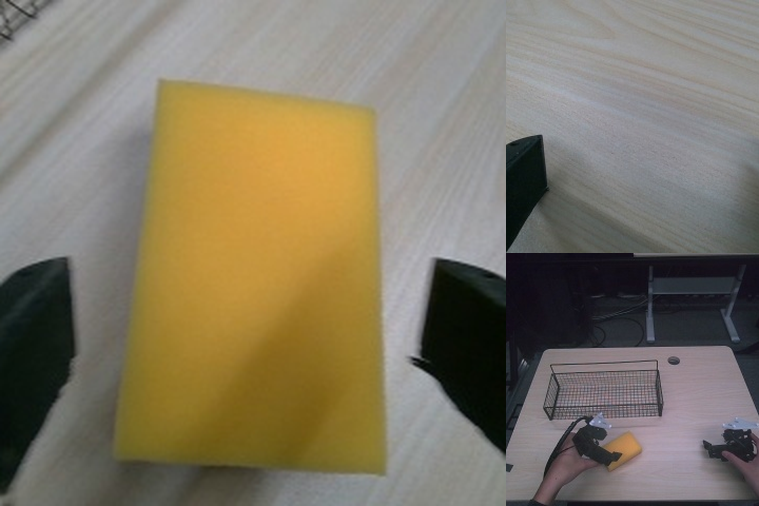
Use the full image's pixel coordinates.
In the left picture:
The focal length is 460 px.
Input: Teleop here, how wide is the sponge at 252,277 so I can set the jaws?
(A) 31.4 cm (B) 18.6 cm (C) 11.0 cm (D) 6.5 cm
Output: D
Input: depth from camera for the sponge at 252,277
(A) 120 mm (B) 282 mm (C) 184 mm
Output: A
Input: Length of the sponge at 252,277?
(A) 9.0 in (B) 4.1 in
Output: B
